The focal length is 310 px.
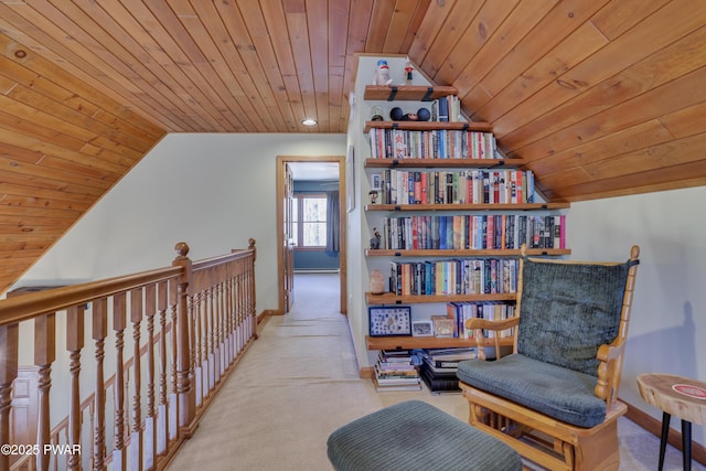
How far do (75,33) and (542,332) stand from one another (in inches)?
128

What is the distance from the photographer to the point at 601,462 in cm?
128

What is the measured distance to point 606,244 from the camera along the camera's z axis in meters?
1.99

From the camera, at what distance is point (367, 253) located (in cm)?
218

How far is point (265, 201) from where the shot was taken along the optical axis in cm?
405

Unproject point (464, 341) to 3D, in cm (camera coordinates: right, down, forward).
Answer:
(78, 74, 219)

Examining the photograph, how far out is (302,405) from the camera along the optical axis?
199 cm

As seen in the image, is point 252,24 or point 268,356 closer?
point 252,24

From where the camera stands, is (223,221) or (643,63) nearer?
(643,63)

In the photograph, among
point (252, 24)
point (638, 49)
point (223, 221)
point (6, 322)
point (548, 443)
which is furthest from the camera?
point (223, 221)

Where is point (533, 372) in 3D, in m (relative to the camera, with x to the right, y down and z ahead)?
(0.86, 0.65, 1.50)

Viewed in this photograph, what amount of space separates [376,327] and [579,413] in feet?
4.09

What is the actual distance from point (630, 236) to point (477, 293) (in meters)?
0.94

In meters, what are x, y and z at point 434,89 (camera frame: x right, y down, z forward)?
(0.57, -1.03, 2.23)

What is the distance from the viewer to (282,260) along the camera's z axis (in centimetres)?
406

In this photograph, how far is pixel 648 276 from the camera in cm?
174

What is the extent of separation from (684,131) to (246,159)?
12.8 ft

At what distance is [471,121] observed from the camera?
236 centimetres

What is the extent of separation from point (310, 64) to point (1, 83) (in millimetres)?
2010

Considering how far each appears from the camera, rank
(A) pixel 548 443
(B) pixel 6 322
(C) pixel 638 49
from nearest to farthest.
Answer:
(B) pixel 6 322 → (C) pixel 638 49 → (A) pixel 548 443

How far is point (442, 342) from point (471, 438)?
47.0 inches

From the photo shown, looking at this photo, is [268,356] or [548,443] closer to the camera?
[548,443]

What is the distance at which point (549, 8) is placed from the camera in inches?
54.0
